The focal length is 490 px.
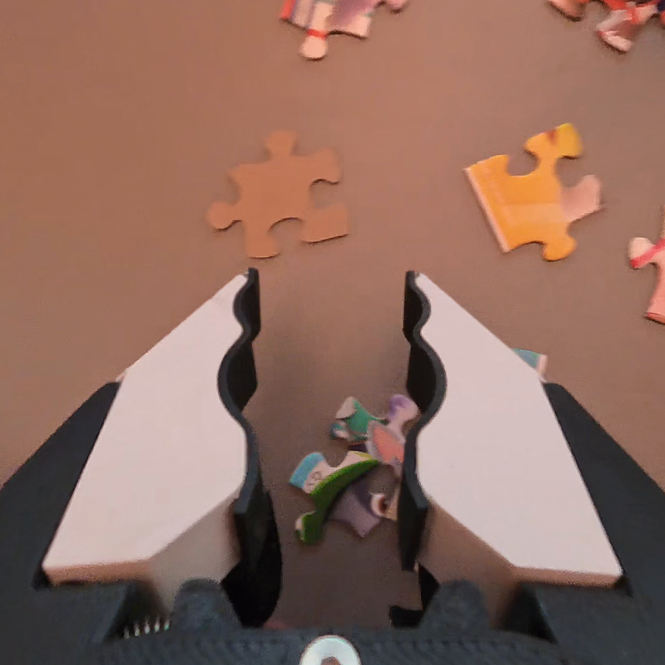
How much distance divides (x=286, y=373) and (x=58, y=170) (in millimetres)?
114

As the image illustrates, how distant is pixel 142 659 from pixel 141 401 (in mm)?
46

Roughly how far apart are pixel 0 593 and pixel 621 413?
180mm

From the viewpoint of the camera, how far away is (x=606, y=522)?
0.068 m

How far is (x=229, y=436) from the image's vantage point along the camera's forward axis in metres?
0.081

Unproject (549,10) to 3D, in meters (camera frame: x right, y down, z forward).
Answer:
(0.078, -0.116, 0.176)

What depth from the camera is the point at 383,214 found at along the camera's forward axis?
0.582 feet

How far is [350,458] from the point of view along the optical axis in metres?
0.176

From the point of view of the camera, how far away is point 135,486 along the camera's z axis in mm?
73

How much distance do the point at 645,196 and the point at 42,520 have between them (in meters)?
0.197

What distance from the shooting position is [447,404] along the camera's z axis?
8.7 cm

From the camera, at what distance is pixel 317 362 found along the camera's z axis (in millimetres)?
178

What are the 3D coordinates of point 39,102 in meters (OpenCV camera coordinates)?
(-0.110, -0.087, 0.185)

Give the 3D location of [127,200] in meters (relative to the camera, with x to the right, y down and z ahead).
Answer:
(-0.076, -0.049, 0.182)

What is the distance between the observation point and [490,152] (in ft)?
0.577

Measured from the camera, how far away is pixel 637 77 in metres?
0.173

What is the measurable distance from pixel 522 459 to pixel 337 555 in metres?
0.119
